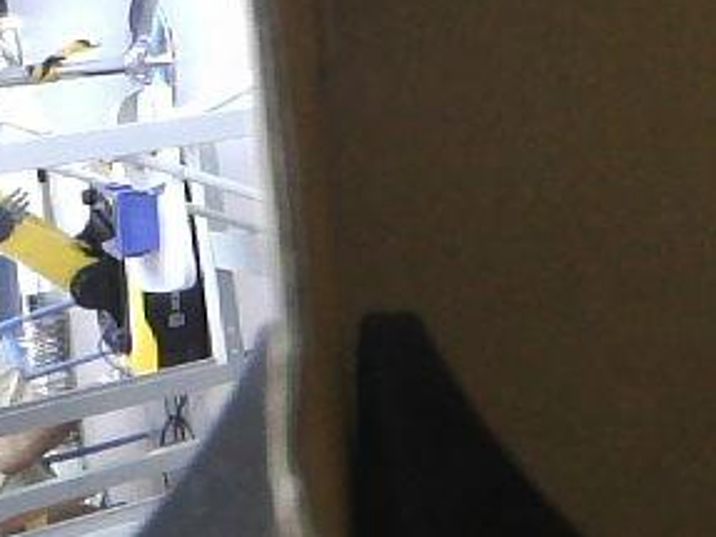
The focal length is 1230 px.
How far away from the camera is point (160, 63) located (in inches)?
140.34

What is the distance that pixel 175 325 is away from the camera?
348.4 centimetres

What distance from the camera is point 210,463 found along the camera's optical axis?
0.302 ft

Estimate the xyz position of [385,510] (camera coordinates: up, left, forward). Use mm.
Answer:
(-17, -2, 94)

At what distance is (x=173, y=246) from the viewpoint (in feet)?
8.34

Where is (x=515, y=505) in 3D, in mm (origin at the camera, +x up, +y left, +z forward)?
(-16, -10, 86)

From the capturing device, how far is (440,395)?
0.10 metres

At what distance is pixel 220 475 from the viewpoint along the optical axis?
9.0 cm

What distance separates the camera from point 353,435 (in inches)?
4.28

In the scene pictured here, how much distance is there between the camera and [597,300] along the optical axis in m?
0.17

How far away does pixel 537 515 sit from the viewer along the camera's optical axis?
0.09m

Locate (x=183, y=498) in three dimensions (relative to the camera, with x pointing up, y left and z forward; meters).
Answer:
(-0.015, 0.012, 0.088)
